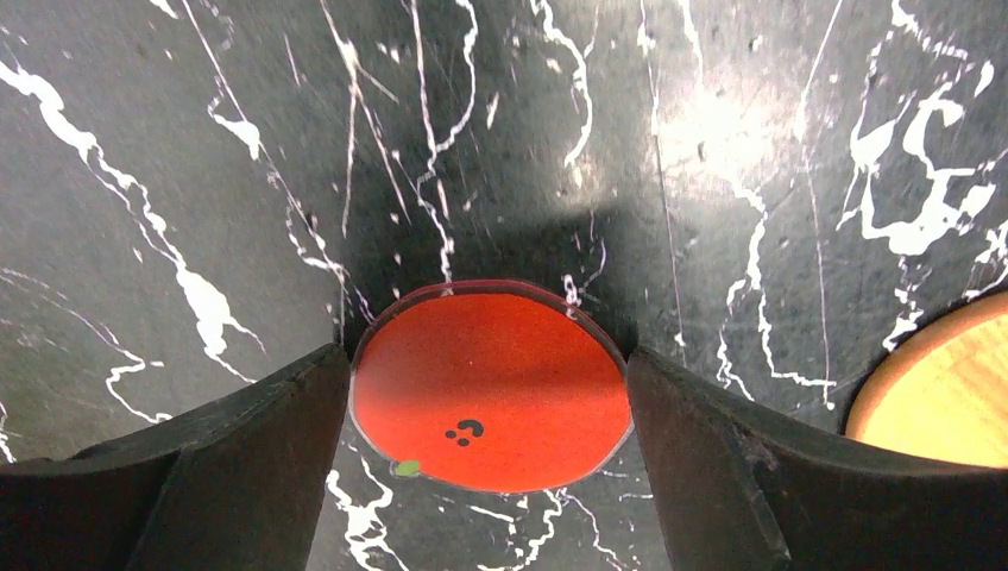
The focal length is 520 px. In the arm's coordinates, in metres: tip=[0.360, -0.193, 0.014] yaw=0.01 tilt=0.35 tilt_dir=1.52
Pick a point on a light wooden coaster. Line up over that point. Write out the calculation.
Light wooden coaster: pixel (928, 411)
Going straight down, the gripper lands at: (486, 351)
Offset right in the image: about 0.134 m
Offset up in the image: about -0.018 m
Image right, in the arm's axes = (cos(yaw), sin(yaw)) = (cos(0.01), sin(0.01)) = (1.000, 0.010)
Image up, in the arm's axes = (-sin(yaw), cos(yaw)) = (-0.010, 1.000)
Move = offset right * image right + offset up * image up = 0.134 * (1.000, 0.010) + (-0.018) * (-0.010, 1.000) = (0.134, -0.017) m
New position = tip + move = (0.360, -0.193) + (0.134, -0.017) = (0.494, -0.210) m
Distance to move = sqrt(0.134^2 + (-0.017)^2) = 0.135 m
Lined up already (within 0.02 m)? 0.135 >= 0.02, so no
